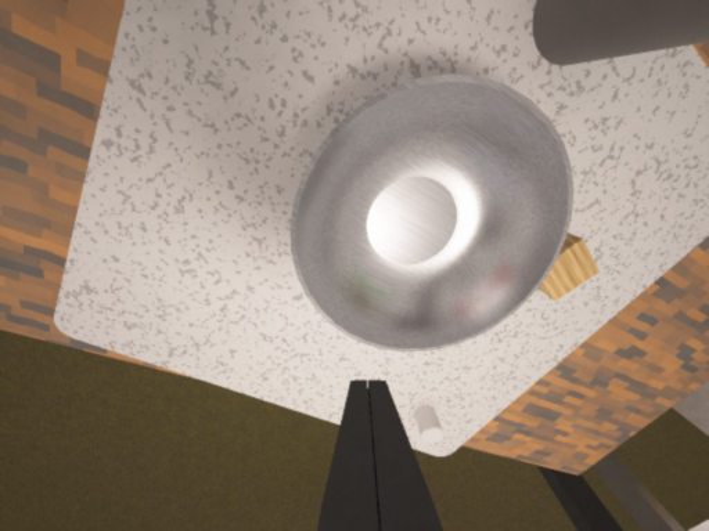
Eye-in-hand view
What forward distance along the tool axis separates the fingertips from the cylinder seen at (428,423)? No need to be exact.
10 centimetres
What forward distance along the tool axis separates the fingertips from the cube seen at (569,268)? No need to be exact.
9 centimetres
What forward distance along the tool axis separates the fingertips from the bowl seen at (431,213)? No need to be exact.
11 centimetres
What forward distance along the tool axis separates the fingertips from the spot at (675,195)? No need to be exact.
13 centimetres
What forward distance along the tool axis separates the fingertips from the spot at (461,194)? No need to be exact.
11 centimetres
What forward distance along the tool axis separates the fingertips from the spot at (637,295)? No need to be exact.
13 centimetres
